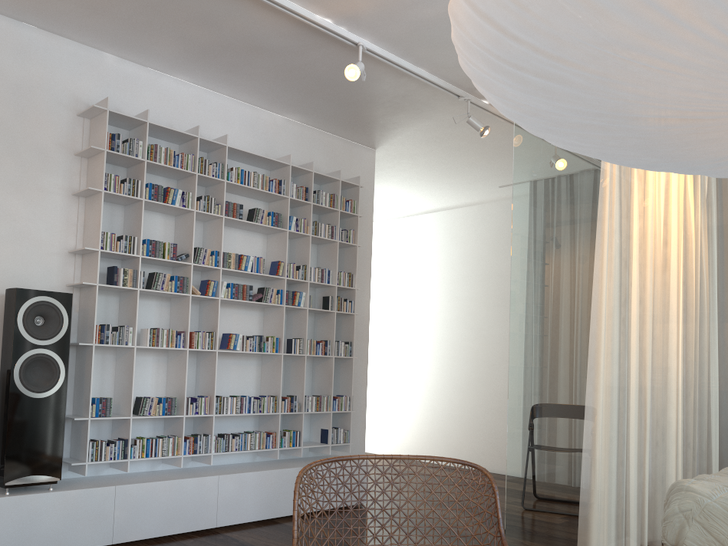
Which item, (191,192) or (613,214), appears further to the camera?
(191,192)

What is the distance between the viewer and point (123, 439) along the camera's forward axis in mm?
3740

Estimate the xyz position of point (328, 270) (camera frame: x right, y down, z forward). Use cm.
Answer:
(-26, -2, 492)

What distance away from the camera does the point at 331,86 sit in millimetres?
4437

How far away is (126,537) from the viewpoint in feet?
11.6

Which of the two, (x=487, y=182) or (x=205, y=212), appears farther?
(x=487, y=182)

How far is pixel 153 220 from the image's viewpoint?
4.19m

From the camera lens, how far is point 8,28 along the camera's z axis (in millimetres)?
3689

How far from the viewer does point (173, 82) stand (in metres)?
4.38

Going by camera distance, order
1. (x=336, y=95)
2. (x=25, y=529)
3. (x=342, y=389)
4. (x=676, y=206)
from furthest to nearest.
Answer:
(x=342, y=389) → (x=336, y=95) → (x=25, y=529) → (x=676, y=206)

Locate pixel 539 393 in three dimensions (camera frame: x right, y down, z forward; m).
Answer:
(0.72, 0.49, 2.77)

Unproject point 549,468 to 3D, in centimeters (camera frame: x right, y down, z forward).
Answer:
(75, 79, 269)

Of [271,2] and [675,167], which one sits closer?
[675,167]

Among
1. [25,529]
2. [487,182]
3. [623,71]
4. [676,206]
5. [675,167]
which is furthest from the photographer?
[487,182]

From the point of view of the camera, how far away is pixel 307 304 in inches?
186

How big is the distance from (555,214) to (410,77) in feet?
5.88

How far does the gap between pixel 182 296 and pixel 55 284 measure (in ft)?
2.36

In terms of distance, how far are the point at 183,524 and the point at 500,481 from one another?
3.34 meters

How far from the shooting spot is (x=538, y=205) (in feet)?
9.51

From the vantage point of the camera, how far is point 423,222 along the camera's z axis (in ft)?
25.3

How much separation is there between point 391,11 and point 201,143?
1490mm

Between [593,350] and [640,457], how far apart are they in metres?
0.43

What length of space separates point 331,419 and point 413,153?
2324mm
